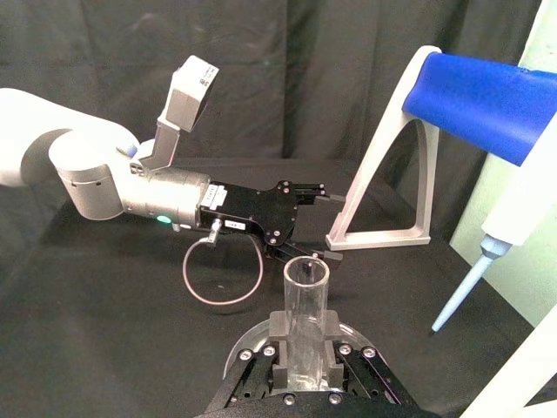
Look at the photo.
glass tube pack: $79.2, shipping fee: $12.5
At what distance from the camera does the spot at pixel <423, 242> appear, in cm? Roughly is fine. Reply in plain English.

The z-distance from the camera to the spot at pixel <423, 242> is 53 cm.

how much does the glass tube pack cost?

$79.2

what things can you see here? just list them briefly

robot arm, black gripper, clear glass tube, blue and white stand, light blue tip, cable, dark cloth

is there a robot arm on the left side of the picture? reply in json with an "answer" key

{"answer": "yes"}

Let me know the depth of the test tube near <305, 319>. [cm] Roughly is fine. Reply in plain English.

From the lens, the test tube near <305, 319> is about 14 cm away.

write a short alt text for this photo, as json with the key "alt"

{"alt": "a gripper holding a clear glass tube, with a white robot arm and a blue and white stand behind it"}

